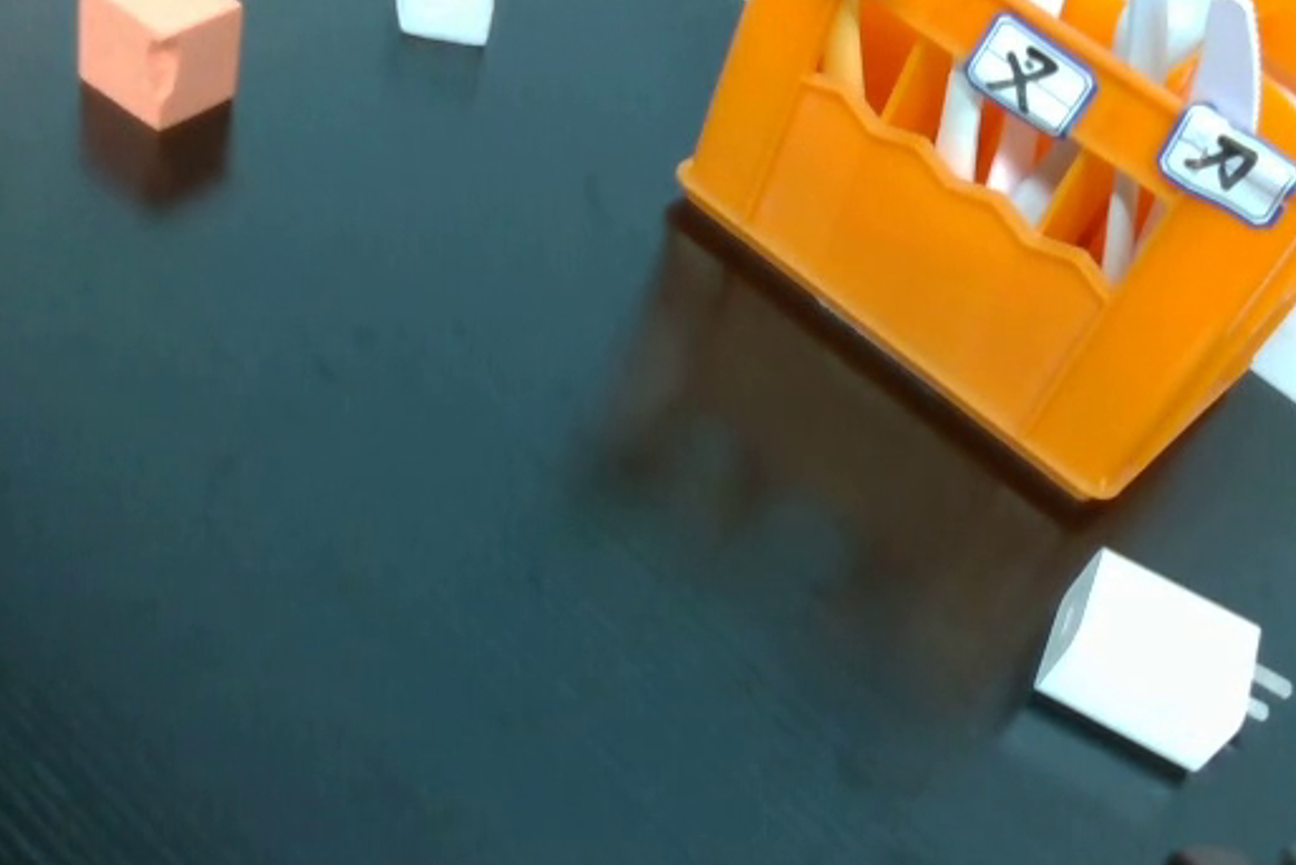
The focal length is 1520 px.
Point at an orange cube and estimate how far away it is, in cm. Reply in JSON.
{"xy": [162, 31], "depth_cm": 48.7}
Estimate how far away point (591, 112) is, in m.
0.588
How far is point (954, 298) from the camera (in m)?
0.519
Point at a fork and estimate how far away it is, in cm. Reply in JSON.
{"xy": [961, 102], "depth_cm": 49.4}
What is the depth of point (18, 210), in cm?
46.1
